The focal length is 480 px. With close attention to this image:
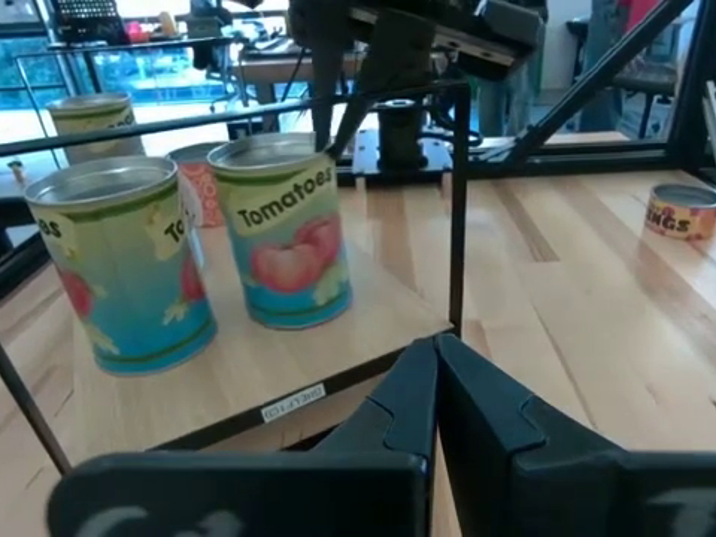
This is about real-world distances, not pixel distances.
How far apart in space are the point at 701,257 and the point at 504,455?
1.474 feet

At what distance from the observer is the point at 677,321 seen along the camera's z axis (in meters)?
0.335

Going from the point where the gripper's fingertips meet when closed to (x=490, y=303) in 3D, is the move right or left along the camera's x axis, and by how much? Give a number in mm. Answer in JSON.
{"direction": "right", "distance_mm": 86}

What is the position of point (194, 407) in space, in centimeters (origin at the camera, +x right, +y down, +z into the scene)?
(-7.9, 6.8, 24.0)

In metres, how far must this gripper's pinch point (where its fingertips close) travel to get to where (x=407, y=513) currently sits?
0.073

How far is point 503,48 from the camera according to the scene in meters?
0.258

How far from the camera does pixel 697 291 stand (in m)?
0.363

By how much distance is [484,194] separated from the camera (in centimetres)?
56.2

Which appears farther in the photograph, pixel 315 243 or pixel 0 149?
pixel 315 243

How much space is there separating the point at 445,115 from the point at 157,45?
11.117 feet

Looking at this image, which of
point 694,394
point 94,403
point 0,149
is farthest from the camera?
point 694,394

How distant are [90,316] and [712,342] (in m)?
0.379

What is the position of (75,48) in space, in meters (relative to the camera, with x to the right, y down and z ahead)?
(-1.940, -1.514, 3.439)

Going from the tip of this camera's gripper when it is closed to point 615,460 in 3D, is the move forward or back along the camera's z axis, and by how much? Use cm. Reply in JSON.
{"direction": "back", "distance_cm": 7.3}

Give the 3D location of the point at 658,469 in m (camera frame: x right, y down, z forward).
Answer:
(0.022, 0.015, 0.034)

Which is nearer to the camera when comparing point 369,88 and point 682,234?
point 369,88

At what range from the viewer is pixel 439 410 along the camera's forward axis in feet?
0.288

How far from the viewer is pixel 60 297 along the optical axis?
1.400 ft

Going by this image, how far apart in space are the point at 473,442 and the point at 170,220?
209mm

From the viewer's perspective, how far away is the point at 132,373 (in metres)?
0.259

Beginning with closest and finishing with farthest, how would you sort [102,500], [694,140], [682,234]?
[102,500]
[682,234]
[694,140]

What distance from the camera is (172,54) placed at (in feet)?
11.539

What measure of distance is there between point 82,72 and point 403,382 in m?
4.405

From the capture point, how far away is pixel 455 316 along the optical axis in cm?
28.2

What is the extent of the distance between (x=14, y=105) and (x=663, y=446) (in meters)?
4.696

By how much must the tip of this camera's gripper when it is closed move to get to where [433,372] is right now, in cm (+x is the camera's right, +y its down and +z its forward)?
(-0.4, -0.2, -2.4)

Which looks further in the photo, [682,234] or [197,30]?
[197,30]
